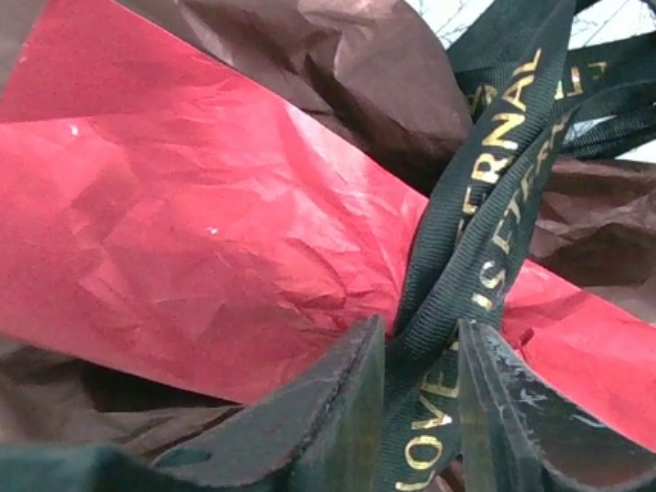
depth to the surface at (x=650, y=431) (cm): 14.4
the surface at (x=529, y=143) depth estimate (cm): 15.4
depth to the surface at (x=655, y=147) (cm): 24.0
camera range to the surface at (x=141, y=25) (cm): 14.6
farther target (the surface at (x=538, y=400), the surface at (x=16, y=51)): surface at (x=16, y=51)
